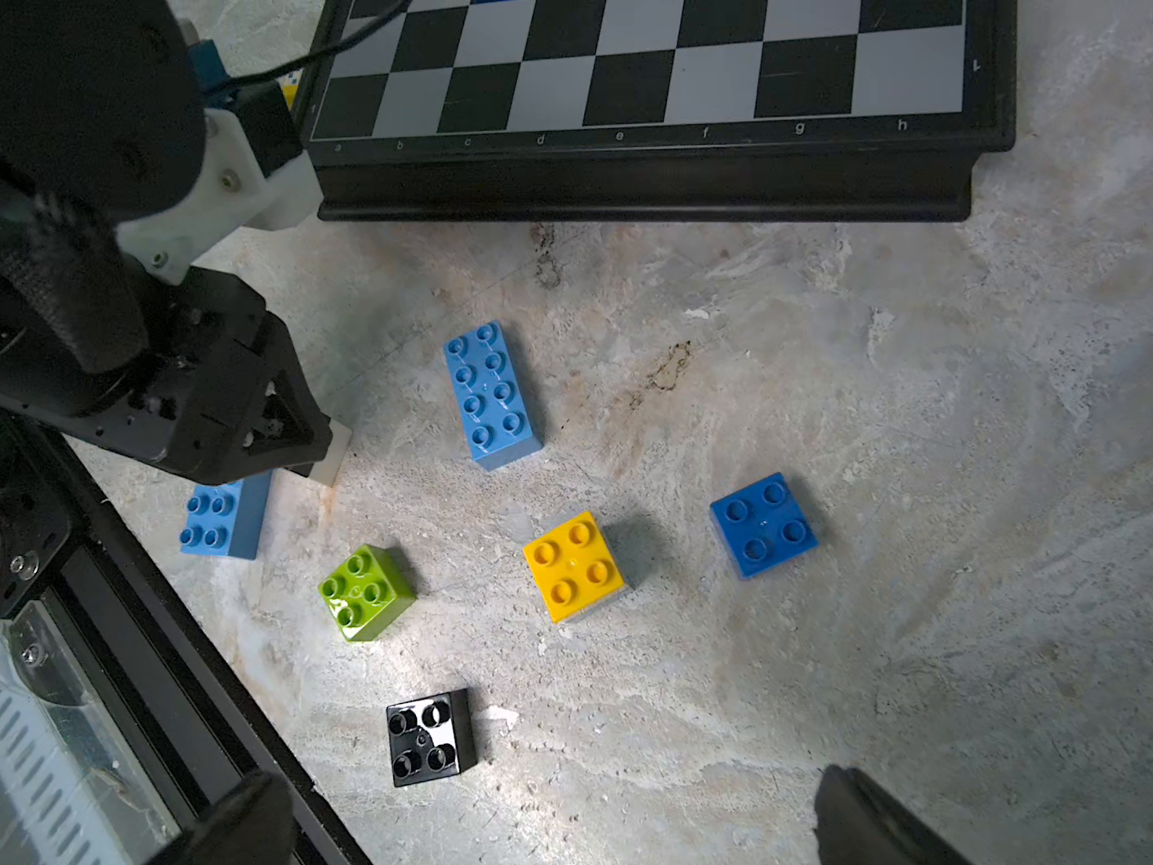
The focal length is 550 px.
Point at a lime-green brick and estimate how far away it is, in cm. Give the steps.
Location: (368, 594)
Endpoints: (340, 566), (391, 622)
Size in pixels = √((391 - 340)² + (622 - 566)²) = 76 px
True size ≈ 3.4 cm
Depth = focal length × true size / size in pixels = 550 × 3.4 / 76 = 24.6 cm
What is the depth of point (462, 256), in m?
0.302
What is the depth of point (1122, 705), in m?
0.200
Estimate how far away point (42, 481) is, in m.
0.336
